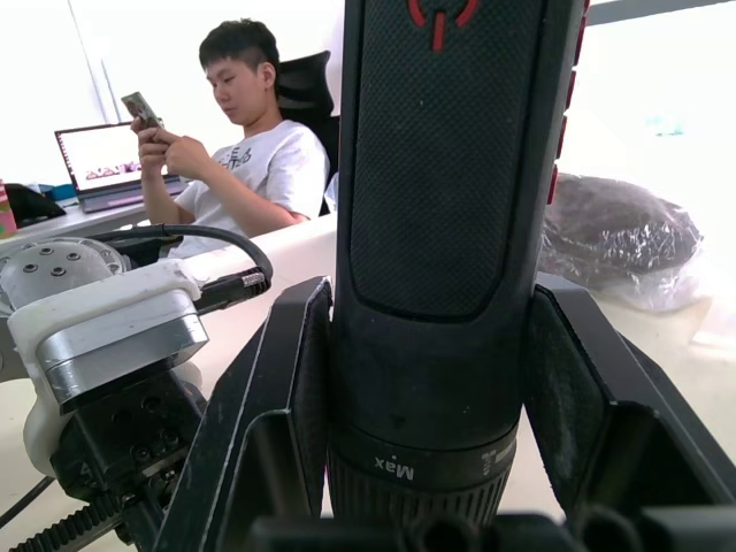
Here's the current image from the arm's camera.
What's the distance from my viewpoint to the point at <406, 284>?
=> about 2.8in
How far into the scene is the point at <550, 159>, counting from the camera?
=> about 2.6in
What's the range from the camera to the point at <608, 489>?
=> about 2.4in
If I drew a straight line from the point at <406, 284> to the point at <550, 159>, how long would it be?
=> about 1.1in
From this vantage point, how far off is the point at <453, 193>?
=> about 2.6in
